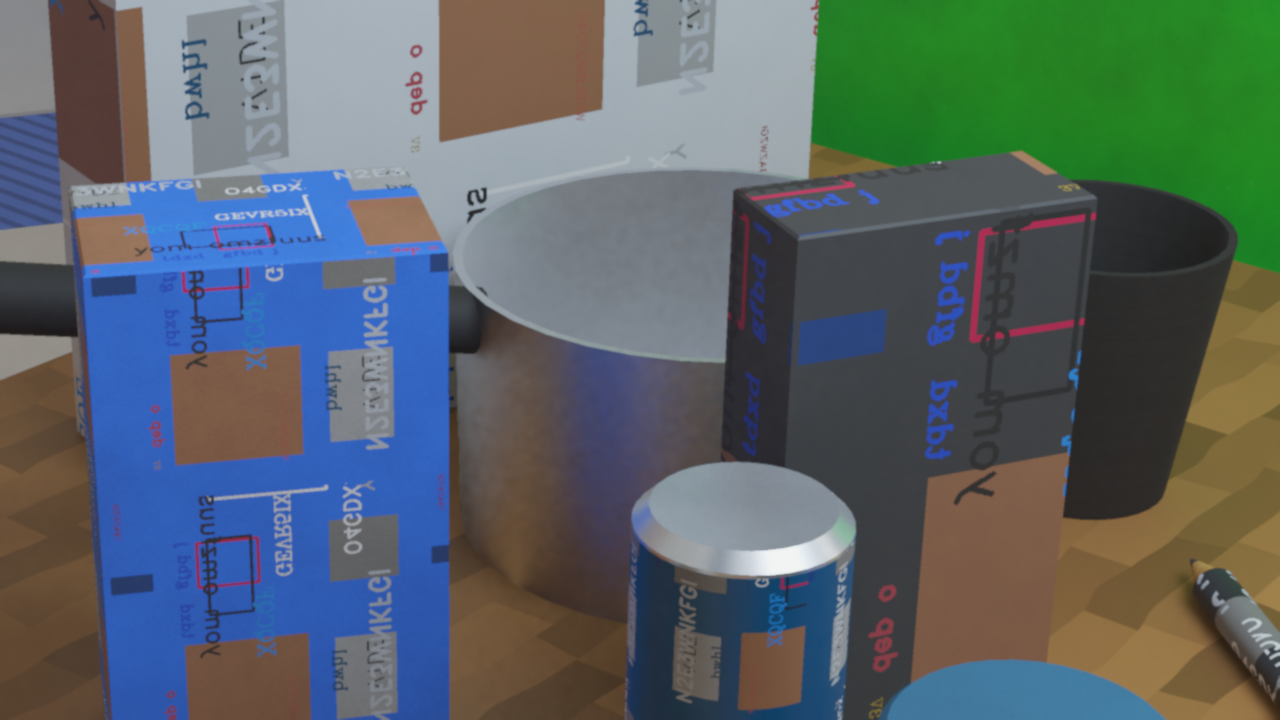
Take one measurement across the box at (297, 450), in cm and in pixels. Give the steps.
True size: about 9.4 cm
Opposite edges: (87, 463), (448, 441)
Apparent size = sqrt((448 - 87)^2 + (463 - 441)^2) = 362 px
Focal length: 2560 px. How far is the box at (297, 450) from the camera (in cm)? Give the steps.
Depth = focal length * true size / apparent size = 2560 * 9.4 / 362 = 66.5 cm
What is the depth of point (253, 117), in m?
0.859
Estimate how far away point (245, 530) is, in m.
0.675
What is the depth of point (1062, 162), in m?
1.214
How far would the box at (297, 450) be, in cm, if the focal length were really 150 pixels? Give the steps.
Depth = focal length * true size / apparent size = 150 * 9.4 / 362 = 3.9 cm
